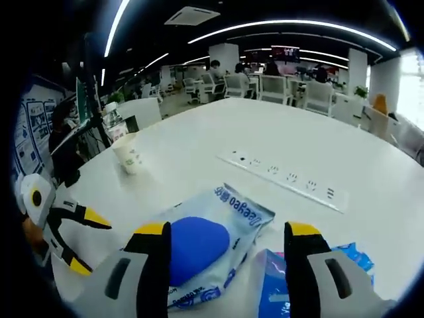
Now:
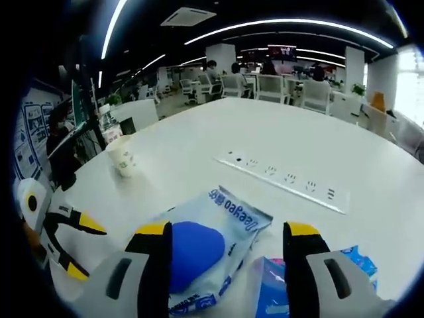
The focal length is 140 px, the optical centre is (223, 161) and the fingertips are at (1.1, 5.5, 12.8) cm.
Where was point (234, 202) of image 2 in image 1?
[238, 199]
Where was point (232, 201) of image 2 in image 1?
[237, 197]
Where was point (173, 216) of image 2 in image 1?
[179, 212]
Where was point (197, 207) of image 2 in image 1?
[203, 203]
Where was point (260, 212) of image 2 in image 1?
[263, 209]
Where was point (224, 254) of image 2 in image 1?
[229, 248]
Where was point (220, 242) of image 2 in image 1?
[225, 237]
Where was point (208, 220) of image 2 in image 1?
[213, 216]
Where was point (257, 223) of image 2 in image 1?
[261, 219]
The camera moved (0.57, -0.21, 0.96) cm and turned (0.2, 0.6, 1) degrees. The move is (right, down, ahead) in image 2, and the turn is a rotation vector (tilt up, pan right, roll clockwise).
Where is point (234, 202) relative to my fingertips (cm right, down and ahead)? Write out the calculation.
Match in image 1: (238, 199)
Lens distortion: small
Corrected for the turn = (238, 199) rotated by (-0.2, -0.6, -1) degrees = (237, 199)
Shift in x = 237 - 234 = 3 px, too small to triangulate
Estimated depth: about 18.3 cm
Right of the camera: about 1.5 cm
Down from the camera: about 5.5 cm
From the fingertips = (right, down, depth) - fingertips = (1.5, 5.5, 18.3) - (1.1, 5.5, 12.8) = (0.4, 0.0, 5.5) cm
Between the fingers? no
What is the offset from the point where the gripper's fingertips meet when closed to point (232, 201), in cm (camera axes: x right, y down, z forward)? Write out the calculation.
Match in image 1: (237, 197)
Lens distortion: small
Corrected for the turn = (237, 197) rotated by (-0.2, -0.6, -1) degrees = (236, 197)
Shift in x = 236 - 232 = 4 px, too small to triangulate
Estimated depth: about 18.5 cm
Right of the camera: about 1.3 cm
Down from the camera: about 5.4 cm
From the fingertips = (right, down, depth) - fingertips = (1.3, 5.4, 18.5) - (1.1, 5.5, 12.8) = (0.2, -0.1, 5.7) cm
Between the fingers? no
